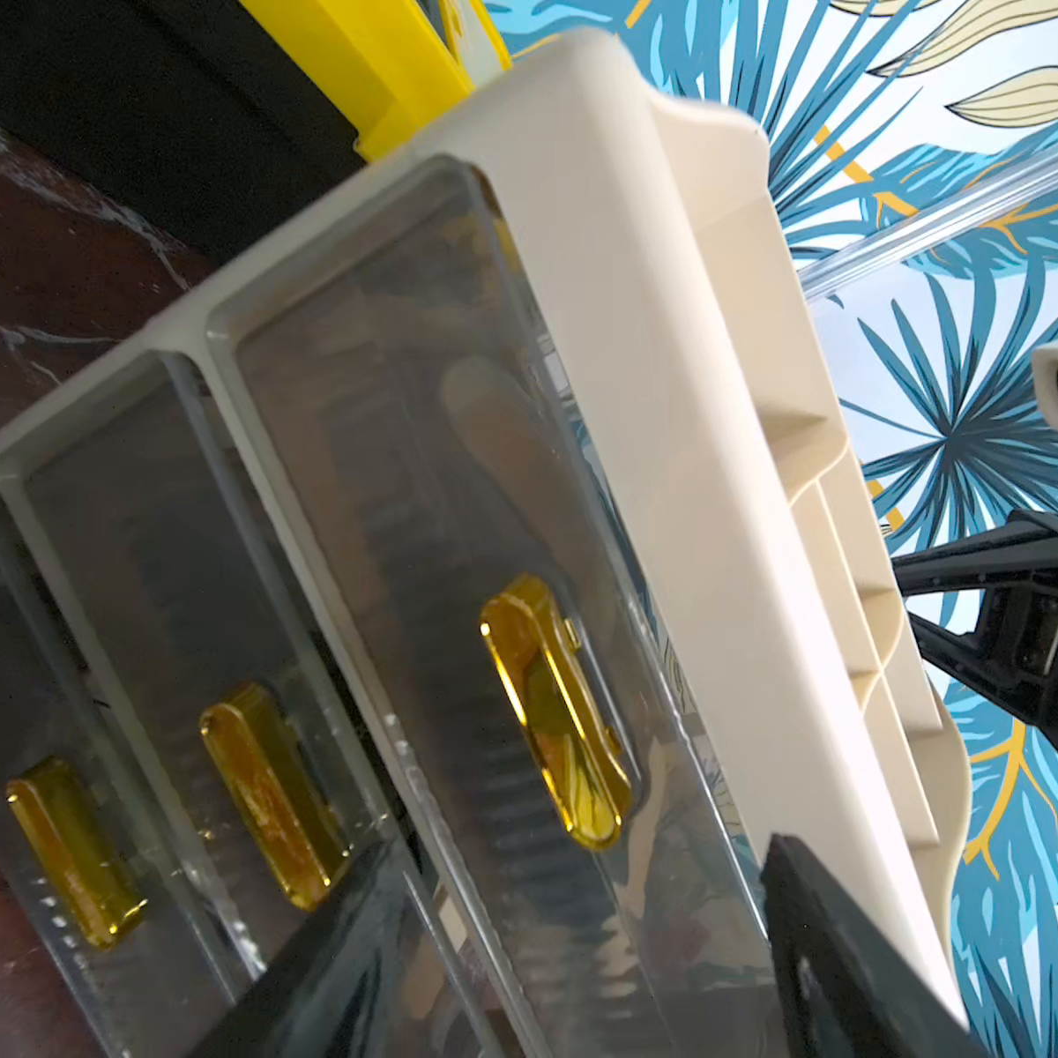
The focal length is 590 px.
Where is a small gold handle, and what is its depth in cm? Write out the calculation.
Pixel: (87, 875)
Opposite edges: (31, 769), (122, 936)
Size in the image = sqrt((122 - 31)^2 + (936 - 769)^2) = 190 px
True size ≈ 4.7 cm
Distance = focal length * true size / size in the image = 590 * 4.7 / 190 = 14.6 cm
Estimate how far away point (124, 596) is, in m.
0.135
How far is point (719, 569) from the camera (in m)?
0.103
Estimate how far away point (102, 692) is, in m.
0.144
